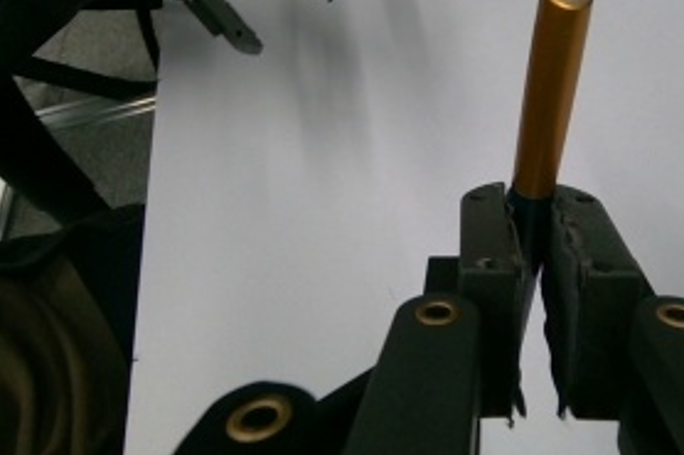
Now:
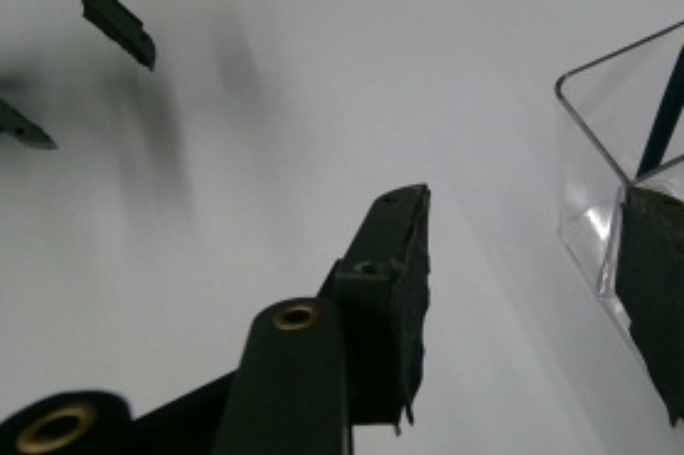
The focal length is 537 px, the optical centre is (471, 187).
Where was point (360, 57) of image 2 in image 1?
[521, 27]
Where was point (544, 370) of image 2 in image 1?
hidden
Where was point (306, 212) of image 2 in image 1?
[457, 165]
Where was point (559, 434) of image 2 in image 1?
hidden
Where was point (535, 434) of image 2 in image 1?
hidden
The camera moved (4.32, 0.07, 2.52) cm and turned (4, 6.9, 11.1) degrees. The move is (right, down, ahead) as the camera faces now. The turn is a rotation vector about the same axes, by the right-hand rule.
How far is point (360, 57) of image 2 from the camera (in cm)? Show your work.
Match in image 1: (521, 27)
Lens distortion: small
Without the rotation = (521, 27) rotated by (-4, -6.9, -11.1) degrees = (429, 67)
Parallax in x = 429 − 360 = 69 px
Pixels from centre = 429 − 471 = -42 px
Depth = (focal length × move right − pixels from centre × move ahead) / parallax = (537 × 4.32 − (-42) × 2.52) / 69 = (2319.84 − (-105.84)) / 69 = 2425.68 / 69 = 35.2 cm
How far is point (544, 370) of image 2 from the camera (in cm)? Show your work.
Match in image 1: hidden, so can't triangulate
Depth by eye ≈ 22.7 cm
